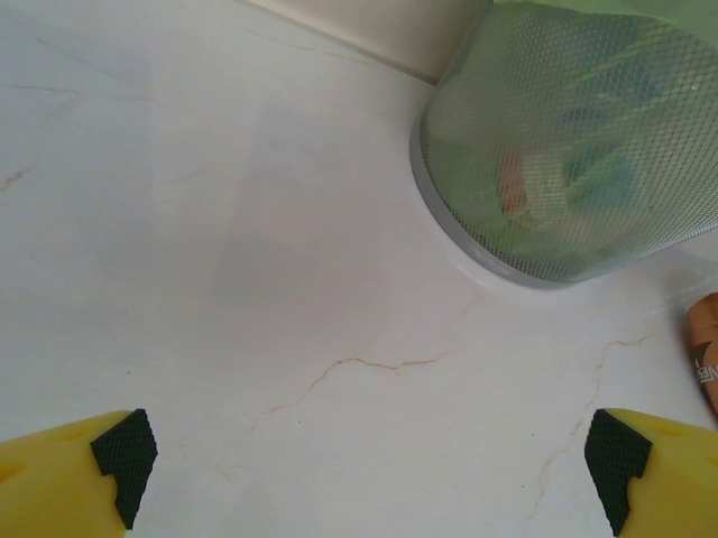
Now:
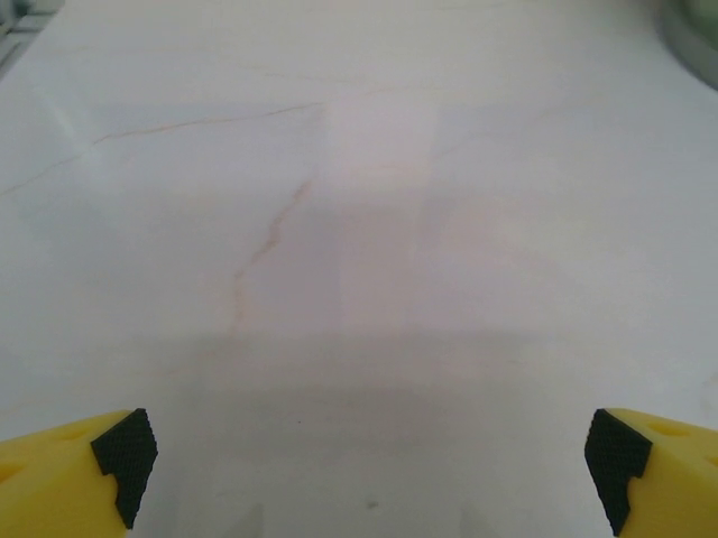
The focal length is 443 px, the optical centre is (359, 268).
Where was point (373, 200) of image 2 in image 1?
[82, 207]
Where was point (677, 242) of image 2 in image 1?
[310, 306]
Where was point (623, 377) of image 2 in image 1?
[207, 398]
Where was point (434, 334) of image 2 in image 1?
[75, 338]
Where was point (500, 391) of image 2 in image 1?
[106, 392]
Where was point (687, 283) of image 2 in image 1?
[297, 338]
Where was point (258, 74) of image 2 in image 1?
[27, 35]
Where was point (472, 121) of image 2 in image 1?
[213, 158]
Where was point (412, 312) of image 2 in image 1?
[65, 315]
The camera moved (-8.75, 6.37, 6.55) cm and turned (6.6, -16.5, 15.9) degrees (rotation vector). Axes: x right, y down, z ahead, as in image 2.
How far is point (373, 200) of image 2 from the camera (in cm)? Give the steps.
In image 1: (82, 207)
Lens distortion: small
Corrected for the turn = (82, 207) rotated by (-6.6, 16.5, -15.9) degrees = (236, 315)
Shift in x = 236 - 373 = -137 px
Pixels from centre = 236 - 359 = -123 px
Depth = (focal length * move right - pixels from centre * move ahead) / shift = (443 * (-8.75) - (-123) * 6.55) / (-137) = (-3876.25 - (-805.65)) / (-137) = -3070.6 / (-137) = 22.4 cm
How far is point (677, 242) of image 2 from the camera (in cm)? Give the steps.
In image 1: (310, 306)
Lens distortion: small
Corrected for the turn = (310, 306) rotated by (-6.6, 16.5, -15.9) degrees = (457, 353)
Shift in x = 457 - 677 = -220 px
Pixels from centre = 457 - 359 = 98 px
Depth = (focal length * move right - pixels from centre * move ahead) / shift = (443 * (-8.75) - 98 * 6.55) / (-220) = (-3876.25 - 641.9) / (-220) = -4518.15 / (-220) = 20.5 cm
